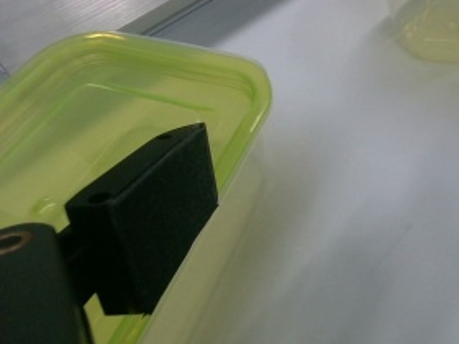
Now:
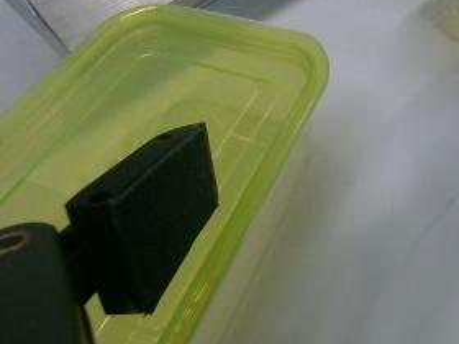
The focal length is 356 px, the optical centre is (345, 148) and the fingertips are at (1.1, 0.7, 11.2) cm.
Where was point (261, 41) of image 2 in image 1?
[206, 69]
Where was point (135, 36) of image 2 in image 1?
[75, 66]
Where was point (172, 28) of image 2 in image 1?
[115, 57]
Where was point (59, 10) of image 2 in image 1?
[6, 38]
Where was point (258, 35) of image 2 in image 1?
[204, 62]
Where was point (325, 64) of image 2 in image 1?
[268, 89]
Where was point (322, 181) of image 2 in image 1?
[277, 207]
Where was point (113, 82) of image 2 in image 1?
[54, 114]
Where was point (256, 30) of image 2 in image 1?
[202, 57]
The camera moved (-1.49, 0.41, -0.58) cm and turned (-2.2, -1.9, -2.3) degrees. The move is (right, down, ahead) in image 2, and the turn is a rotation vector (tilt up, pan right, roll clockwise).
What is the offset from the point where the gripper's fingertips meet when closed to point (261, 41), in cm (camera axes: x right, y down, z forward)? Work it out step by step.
In image 1: (206, 69)
Lens distortion: small
Without the rotation = (206, 69) rotated by (2.2, 1.9, 2.3) degrees = (222, 50)
Shift in x = 222 − 261 = -39 px
Pixels from centre = 222 − 345 = -123 px
Depth = (focal length × move right − pixels from centre × move ahead) ÷ shift = (356 × (-1.49) − (-123) × (-0.58)) ÷ (-39) = (-530.44 − 71.34) ÷ (-39) = -601.78 ÷ (-39) = 15.4 cm
Right of the camera = (x − centre x) × depth ÷ focal length = (261 − 345) × 15.4 ÷ 356 = -3.6 cm
Down from the camera = (y − centre y) × depth ÷ focal length = (41 − 148) × 15.4 ÷ 356 = -4.6 cm
Offset = (right, down, depth) − fingertips = (-3.6, -4.6, 15.4) − (1.1, 0.7, 11.2) = (-4.7, -5.3, 4.2) cm
Between the fingers? no
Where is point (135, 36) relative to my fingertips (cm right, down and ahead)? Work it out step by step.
In image 1: (75, 66)
Lens distortion: small
Without the rotation = (75, 66) rotated by (2.2, 1.9, 2.3) degrees = (94, 43)
Shift in x = 94 − 135 = -41 px
Pixels from centre = 94 − 345 = -251 px
Depth = (focal length × move right − pixels from centre × move ahead) ÷ shift = (356 × (-1.49) − (-251) × (-0.58)) ÷ (-41) = (-530.44 − 145.58) ÷ (-41) = -676.02 ÷ (-41) = 16.5 cm
Right of the camera ≈ -9.9 cm
Down from the camera ≈ -5.2 cm
Offset = (right, down, depth) − fingertips = (-9.9, -5.2, 16.5) − (1.1, 0.7, 11.2) = (-11.0, -5.9, 5.3) cm
Between the fingers? no
